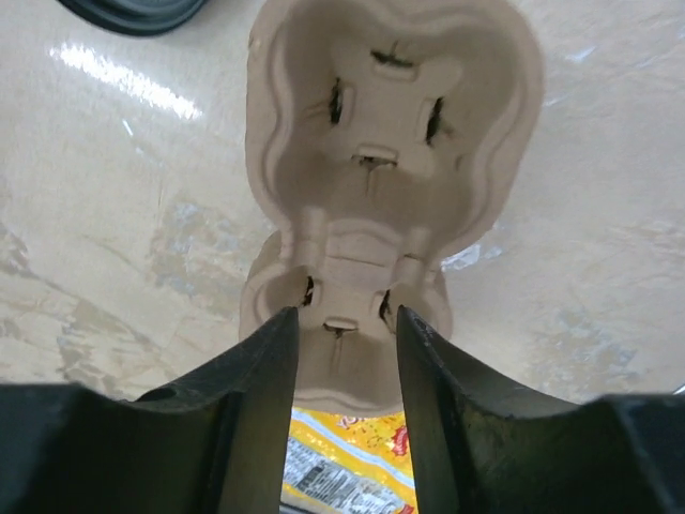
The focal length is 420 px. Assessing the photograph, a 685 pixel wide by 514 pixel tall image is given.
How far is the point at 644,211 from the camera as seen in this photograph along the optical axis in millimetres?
247

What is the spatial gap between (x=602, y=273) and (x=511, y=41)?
0.623ft

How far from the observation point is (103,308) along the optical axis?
0.317 m

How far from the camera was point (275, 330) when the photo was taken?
11.7 centimetres

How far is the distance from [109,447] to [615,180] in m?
0.272

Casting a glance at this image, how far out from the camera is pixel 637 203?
24.5cm

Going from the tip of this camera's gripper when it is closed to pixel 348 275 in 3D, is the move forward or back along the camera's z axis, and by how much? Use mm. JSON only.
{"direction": "forward", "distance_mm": 42}

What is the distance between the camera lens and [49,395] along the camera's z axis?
0.033 m

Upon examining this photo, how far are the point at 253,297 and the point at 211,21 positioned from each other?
0.141 m

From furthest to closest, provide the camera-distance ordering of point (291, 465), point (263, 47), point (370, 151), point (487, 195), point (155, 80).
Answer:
point (291, 465) → point (155, 80) → point (370, 151) → point (487, 195) → point (263, 47)

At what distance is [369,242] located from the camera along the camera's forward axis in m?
0.185

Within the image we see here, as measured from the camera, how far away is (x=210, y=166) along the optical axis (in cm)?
25.2

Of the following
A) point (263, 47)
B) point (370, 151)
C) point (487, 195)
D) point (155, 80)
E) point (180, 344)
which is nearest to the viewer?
point (263, 47)

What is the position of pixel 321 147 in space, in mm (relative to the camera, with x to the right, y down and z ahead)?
(-13, -53, 190)

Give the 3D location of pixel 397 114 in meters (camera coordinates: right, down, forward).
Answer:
(0.021, -0.068, 0.191)

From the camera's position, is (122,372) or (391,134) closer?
(391,134)

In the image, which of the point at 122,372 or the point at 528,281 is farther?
the point at 122,372

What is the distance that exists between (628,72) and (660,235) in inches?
4.06

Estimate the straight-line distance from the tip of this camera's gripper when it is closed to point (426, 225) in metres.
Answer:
0.058

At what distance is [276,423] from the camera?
0.351 feet

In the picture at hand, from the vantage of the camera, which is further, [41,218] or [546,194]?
[41,218]

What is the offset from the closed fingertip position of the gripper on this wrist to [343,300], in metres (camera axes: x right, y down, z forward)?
(-0.003, 0.002, 0.080)

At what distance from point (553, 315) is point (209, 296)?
9.58 inches

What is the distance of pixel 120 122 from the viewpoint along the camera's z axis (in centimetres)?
24.1

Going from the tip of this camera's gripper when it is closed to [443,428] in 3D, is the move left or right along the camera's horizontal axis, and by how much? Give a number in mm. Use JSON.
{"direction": "right", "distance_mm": 18}

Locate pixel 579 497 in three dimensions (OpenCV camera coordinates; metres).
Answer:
(0.021, 0.022, 0.038)

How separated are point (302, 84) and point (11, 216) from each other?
0.246 meters
